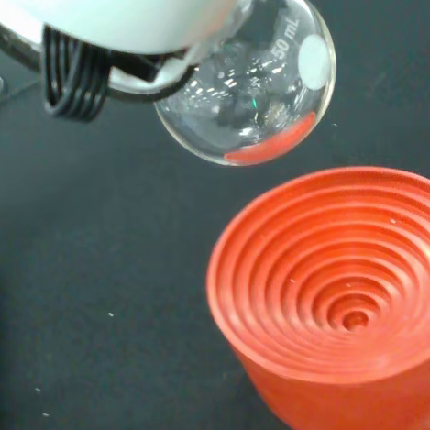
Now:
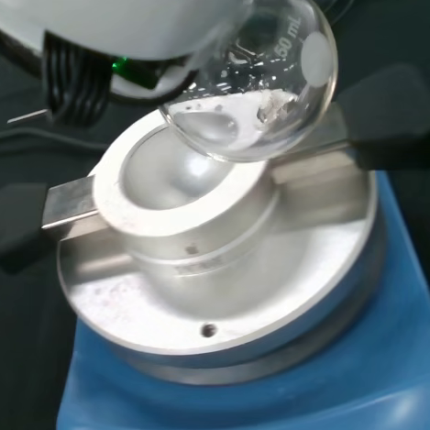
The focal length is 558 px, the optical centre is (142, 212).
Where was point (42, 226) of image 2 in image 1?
out of view
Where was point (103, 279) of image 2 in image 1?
out of view
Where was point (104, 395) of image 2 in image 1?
out of view
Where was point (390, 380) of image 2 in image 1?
out of view
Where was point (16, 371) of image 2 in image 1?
out of view
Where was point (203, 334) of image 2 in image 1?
out of view
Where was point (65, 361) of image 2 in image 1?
out of view
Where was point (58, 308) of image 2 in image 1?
out of view
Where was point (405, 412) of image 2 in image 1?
out of view
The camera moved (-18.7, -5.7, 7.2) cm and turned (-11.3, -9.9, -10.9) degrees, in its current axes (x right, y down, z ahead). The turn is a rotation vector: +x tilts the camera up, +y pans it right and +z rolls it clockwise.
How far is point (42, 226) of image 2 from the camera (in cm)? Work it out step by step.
Same point in image 1: out of view, so can't triangulate
Estimated depth ≈ 24.6 cm
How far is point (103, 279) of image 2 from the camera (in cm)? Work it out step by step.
Same point in image 1: out of view, so can't triangulate
Estimated depth ≈ 24.1 cm
